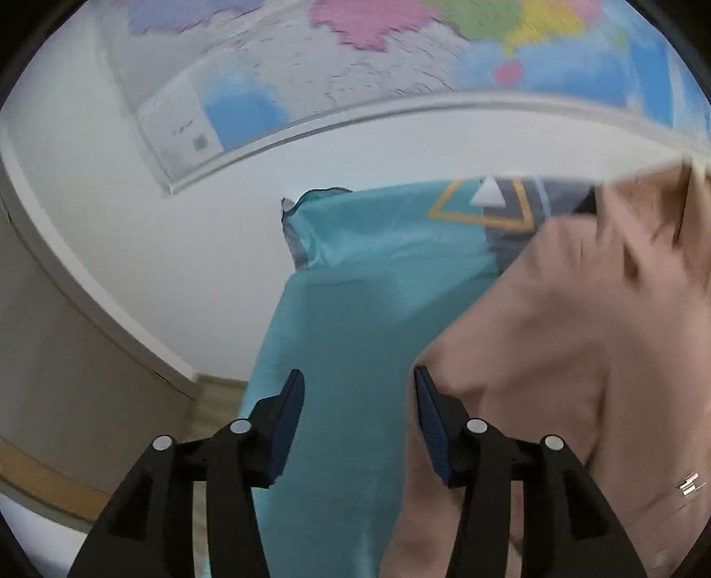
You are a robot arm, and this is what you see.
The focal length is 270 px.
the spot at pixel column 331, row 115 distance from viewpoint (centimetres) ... 23.2
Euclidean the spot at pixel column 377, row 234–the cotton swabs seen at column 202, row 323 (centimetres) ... Not in view.
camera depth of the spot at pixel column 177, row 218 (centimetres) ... 37.7
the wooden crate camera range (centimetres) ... Not in the image.
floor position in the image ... column 218, row 400
